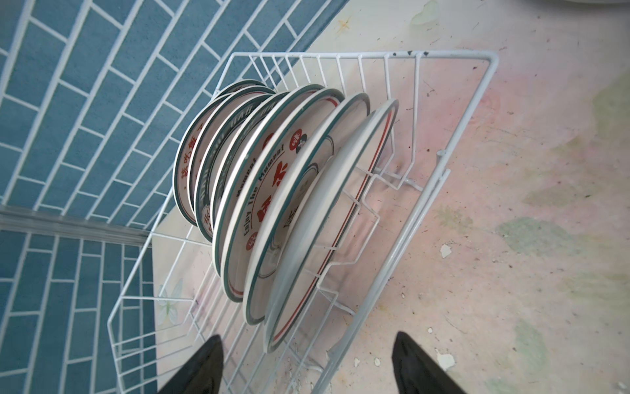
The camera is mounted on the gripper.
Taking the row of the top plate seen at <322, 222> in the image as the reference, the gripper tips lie below it.
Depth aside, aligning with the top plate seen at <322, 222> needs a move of 0.01 meters right and 0.04 meters up.
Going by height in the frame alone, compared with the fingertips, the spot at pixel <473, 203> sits higher.
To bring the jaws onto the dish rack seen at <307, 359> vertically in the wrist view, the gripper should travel 0.18 meters down.
